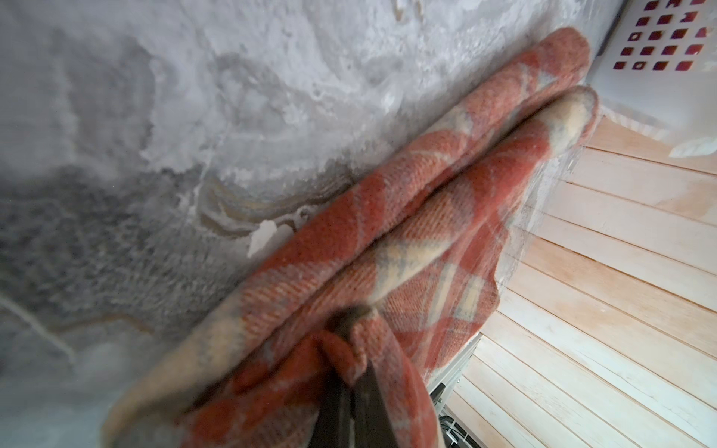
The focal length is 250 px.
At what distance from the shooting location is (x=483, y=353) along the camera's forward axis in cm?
68.4

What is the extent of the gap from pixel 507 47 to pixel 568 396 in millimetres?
745

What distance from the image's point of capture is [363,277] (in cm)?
9.0

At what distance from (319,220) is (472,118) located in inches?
3.10

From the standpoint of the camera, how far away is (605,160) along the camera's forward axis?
0.466 m

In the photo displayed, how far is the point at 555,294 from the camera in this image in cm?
55.4

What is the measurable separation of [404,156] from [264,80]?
0.180 ft

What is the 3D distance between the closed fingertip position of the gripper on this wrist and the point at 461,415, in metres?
0.886

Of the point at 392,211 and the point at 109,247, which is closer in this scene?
the point at 109,247

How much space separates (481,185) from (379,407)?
0.289ft

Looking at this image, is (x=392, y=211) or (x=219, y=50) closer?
(x=219, y=50)

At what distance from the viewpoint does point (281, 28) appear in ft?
0.190

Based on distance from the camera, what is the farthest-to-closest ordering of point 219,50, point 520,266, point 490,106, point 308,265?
point 520,266
point 490,106
point 308,265
point 219,50

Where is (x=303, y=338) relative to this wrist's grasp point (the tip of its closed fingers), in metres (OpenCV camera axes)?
(-0.016, -0.016, -0.011)

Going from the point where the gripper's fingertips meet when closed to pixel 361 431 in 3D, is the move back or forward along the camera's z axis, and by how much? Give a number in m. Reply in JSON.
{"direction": "back", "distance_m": 0.033}

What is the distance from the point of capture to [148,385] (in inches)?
2.71

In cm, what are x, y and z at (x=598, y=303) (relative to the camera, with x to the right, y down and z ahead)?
(50.0, 14.1, 50.8)

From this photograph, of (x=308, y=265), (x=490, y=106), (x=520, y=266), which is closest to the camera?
(x=308, y=265)

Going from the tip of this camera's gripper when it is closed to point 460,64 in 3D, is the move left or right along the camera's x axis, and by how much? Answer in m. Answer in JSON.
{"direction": "right", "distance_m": 0.047}

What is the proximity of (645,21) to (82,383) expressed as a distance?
0.404 metres

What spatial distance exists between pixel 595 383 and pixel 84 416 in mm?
789

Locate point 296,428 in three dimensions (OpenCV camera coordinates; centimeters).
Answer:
(-1.7, 5.6, 7.6)

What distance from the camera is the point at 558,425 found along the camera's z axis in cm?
58.7

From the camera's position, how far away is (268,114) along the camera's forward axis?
0.211 ft

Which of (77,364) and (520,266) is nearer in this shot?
(77,364)

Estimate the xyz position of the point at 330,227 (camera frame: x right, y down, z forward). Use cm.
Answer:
(-0.7, -0.1, 8.3)

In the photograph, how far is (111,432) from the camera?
0.068 metres
